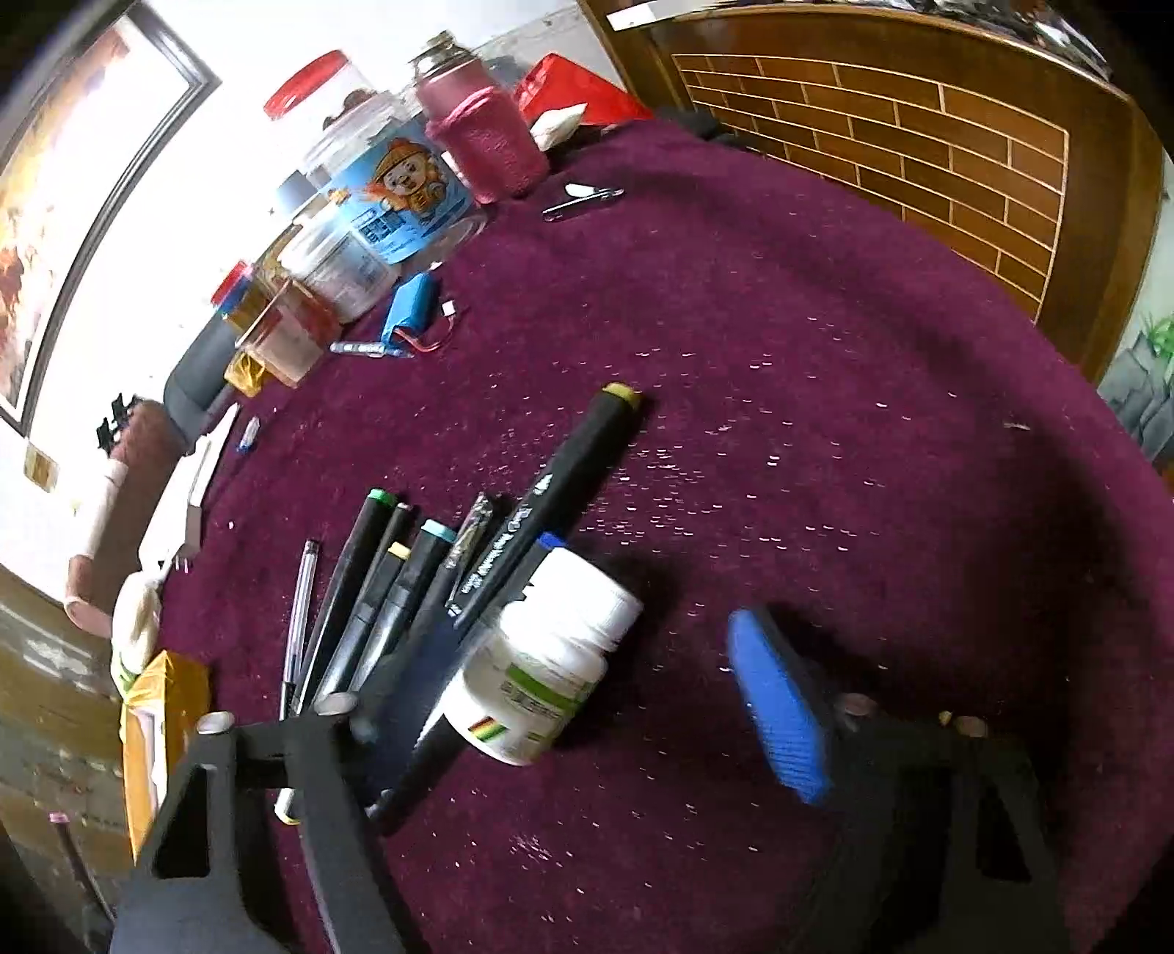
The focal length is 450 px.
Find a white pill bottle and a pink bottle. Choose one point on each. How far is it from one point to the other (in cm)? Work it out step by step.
White pill bottle: pixel (544, 661), depth ≈ 11.0 cm
Pink bottle: pixel (485, 140), depth ≈ 28.4 cm
Difference in the image plane ≈ 35.0 cm
Depth difference = 28.4 - 11.0 = 17.4 cm
Straight-line distance = √(difference in the image plane² + depth difference²) = √(35.0² + 17.4²) = 39.1 cm
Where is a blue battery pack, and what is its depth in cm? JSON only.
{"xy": [412, 305], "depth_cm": 28.1}
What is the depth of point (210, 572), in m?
0.304
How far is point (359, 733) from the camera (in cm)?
6.5
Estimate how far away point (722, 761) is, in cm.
10.4
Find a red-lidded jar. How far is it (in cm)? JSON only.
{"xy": [367, 169], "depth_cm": 24.5}
